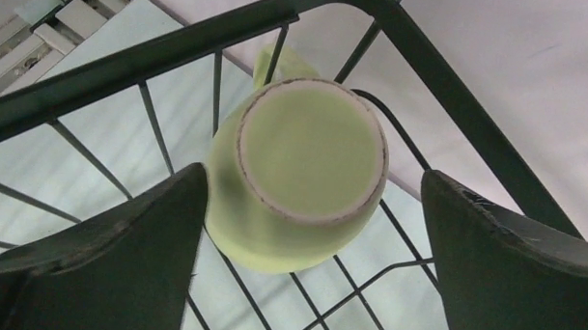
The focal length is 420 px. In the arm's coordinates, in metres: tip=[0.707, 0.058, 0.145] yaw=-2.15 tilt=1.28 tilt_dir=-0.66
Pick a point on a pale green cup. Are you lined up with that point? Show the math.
Pale green cup: at (298, 154)
Going straight down, the gripper lands at: (312, 181)
Error right in the image ≈ -0.007 m
Error up in the image ≈ 0.006 m
Image right, in the arm's axes = (cos(yaw), sin(yaw)) = (cos(-2.15), sin(-2.15)) = (-0.547, -0.837)
Image up, in the arm's axes = (-sin(yaw), cos(yaw)) = (0.837, -0.547)
Move = error right × image right + error up × image up = -0.007 × (-0.547, -0.837) + 0.006 × (0.837, -0.547) = (0.009, 0.003) m
Goal = tip + move = (0.707, 0.058) + (0.009, 0.003) = (0.716, 0.061) m
Length of the move = √(0.009² + 0.003²) = 0.009 m
Lined up (within 0.02 m)? 0.009 < 0.02, so yes
